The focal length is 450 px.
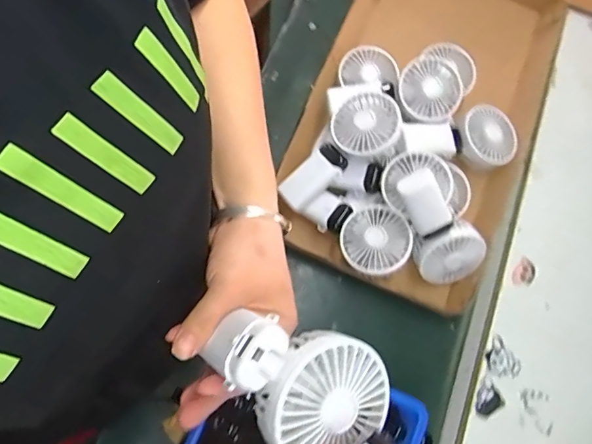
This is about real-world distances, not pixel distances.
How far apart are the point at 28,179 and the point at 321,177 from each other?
0.421m

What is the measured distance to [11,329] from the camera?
0.632 feet

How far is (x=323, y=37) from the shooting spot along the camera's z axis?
699 millimetres

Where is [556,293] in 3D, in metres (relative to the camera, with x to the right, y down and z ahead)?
(0.355, 0.097, 0.607)

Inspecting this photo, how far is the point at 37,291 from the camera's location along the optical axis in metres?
0.199

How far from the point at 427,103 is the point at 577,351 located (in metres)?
0.386

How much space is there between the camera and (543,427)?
55.7cm

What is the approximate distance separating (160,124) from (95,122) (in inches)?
1.21

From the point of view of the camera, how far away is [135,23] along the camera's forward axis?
19.5 centimetres

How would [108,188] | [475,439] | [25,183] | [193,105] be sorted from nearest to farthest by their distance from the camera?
[25,183] → [108,188] → [193,105] → [475,439]

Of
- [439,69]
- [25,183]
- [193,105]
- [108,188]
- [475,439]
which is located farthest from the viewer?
[439,69]

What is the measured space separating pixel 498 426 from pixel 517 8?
2.090ft

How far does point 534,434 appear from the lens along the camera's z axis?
55.6 centimetres

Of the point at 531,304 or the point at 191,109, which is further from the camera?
the point at 531,304

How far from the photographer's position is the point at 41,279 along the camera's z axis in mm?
200

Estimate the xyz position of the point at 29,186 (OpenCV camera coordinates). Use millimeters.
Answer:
(-113, -15, 189)

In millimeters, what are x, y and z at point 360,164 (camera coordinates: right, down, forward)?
(84, -75, 578)

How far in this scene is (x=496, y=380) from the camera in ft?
1.887

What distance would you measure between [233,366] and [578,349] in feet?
1.721

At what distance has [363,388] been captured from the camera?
0.294 meters

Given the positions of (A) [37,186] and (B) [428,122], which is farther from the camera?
(B) [428,122]

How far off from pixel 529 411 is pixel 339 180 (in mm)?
380

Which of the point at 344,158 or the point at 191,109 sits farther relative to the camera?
the point at 344,158
